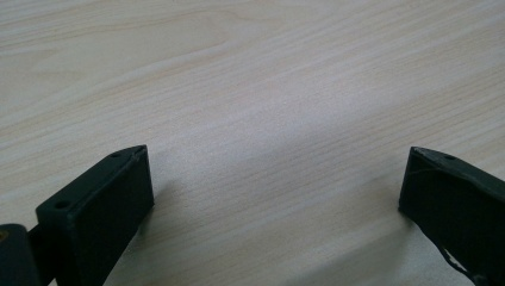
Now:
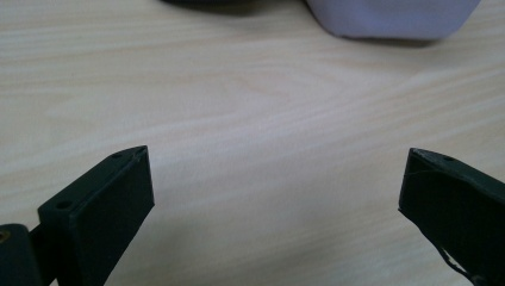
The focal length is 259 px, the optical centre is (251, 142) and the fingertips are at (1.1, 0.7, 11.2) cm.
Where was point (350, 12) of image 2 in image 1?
out of view
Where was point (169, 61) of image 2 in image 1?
[152, 5]
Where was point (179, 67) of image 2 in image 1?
[162, 9]
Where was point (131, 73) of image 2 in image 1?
[114, 21]
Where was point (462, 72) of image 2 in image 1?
out of view
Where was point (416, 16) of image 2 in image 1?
out of view
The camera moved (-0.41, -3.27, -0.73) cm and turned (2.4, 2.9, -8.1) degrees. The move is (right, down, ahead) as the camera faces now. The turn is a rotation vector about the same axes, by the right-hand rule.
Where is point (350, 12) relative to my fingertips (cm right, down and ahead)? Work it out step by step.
Same point in image 1: out of view, so can't triangulate
Depth by eye ≈ 18.0 cm
Right of the camera = (x − centre x) × depth / focal length = (350 − 251) × 18.0 / 259 = 6.9 cm
Down from the camera = (y − centre y) × depth / focal length = (12 − 142) × 18.0 / 259 = -9.0 cm
Offset = (right, down, depth) − fingertips = (6.9, -9.0, 18.0) − (1.1, 0.7, 11.2) = (5.8, -9.7, 6.8) cm
Between the fingers? no
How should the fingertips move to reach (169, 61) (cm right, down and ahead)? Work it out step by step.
Same point in image 1: (152, 5)
Lens distortion: small
Corrected for the turn = (152, 5) rotated by (-2.4, -2.9, 8.1) degrees = (159, 3)
Parallax in y = 3 − 61 = -58 px
Pixels from centre = 3 − 142 = -139 px
Depth = (focal length × move down − pixels from centre × move ahead) / parallax = (259 × (-3.27) − (-139) × (-0.73)) / (-58) = (-846.93 − 101.47) / (-58) = -948.4 / (-58) = 16.4 cm
Right of the camera = (x − centre x) × depth / focal length = (169 − 251) × 16.4 / 259 = -5.2 cm
Down from the camera = (y − centre y) × depth / focal length = (61 − 142) × 16.4 / 259 = -5.1 cm
Offset = (right, down, depth) − fingertips = (-5.2, -5.1, 16.4) − (1.1, 0.7, 11.2) = (-6.3, -5.8, 5.2) cm
Between the fingers? no
